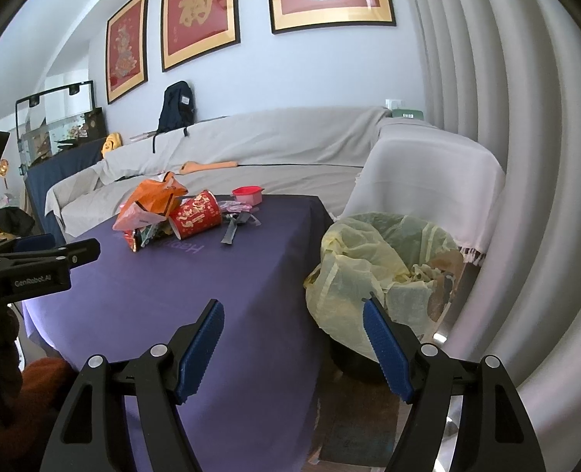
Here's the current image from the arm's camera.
shallower of the surface at (x=362, y=439) and the surface at (x=91, y=200): surface at (x=362, y=439)
extra depth of the surface at (x=152, y=274) over the surface at (x=102, y=338) (millimetres): 113
camera range gap the surface at (x=212, y=173) over the surface at (x=123, y=271) (millimetres): 721
depth reading for the surface at (x=345, y=169) (millimetres): 897
